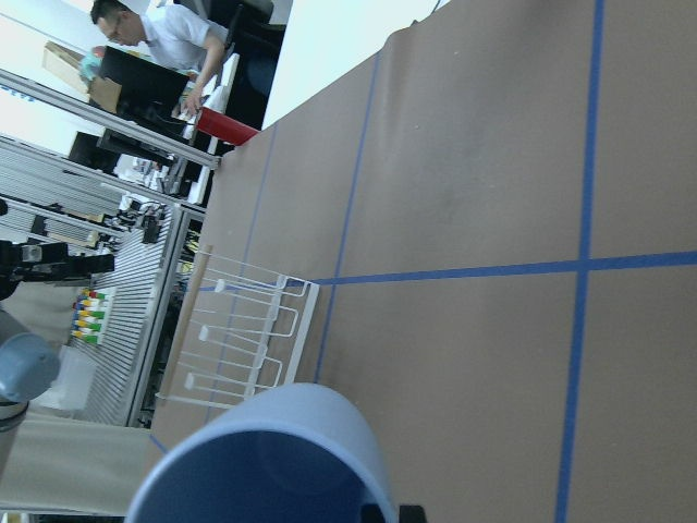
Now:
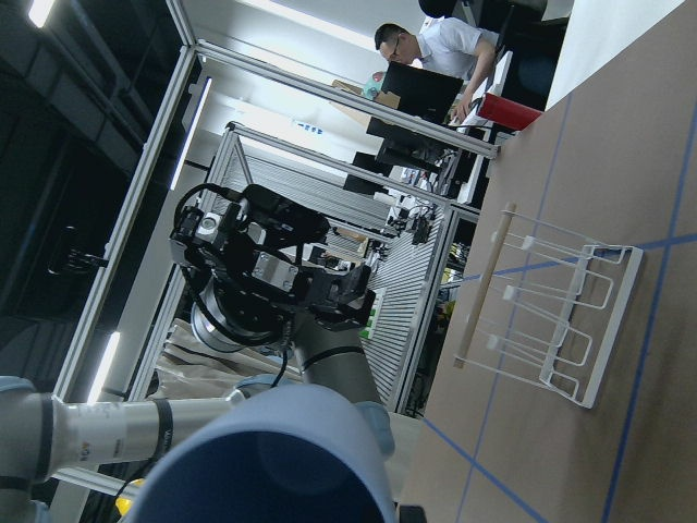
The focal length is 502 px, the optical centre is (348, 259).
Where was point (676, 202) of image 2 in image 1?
[342, 246]
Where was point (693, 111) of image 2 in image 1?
[355, 168]
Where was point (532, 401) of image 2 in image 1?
hidden
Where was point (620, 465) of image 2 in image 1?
hidden
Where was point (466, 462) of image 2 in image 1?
hidden
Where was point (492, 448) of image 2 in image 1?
hidden
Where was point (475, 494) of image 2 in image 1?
hidden
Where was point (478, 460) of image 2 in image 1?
hidden
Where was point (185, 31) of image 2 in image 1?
out of view
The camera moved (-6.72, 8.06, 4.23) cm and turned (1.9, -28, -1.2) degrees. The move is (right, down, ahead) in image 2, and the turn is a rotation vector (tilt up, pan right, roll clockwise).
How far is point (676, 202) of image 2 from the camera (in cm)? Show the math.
Match in image 1: (342, 246)
Lens distortion: small
Without the rotation = (342, 246) rotated by (-1.9, 28, 1.2) degrees = (607, 265)
Shift in x = 607 - 676 = -69 px
Pixels from centre = 607 - 348 = 259 px
Depth = (focal length · move right - pixels from centre · move ahead) / shift = (502 · (-6.72) - 259 · 4.23) / (-69) = (-3373.44 - 1095.57) / (-69) = -4469.01 / (-69) = 64.8 cm
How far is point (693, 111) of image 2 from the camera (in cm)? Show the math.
Match in image 1: (355, 168)
Lens distortion: small
Without the rotation = (355, 168) rotated by (-1.9, 28, 1.2) degrees = (625, 177)
Shift in x = 625 - 693 = -68 px
Pixels from centre = 625 - 348 = 277 px
Depth = (focal length · move right - pixels from centre · move ahead) / shift = (502 · (-6.72) - 277 · 4.23) / (-68) = (-3373.44 - 1171.71) / (-68) = -4545.15 / (-68) = 66.8 cm
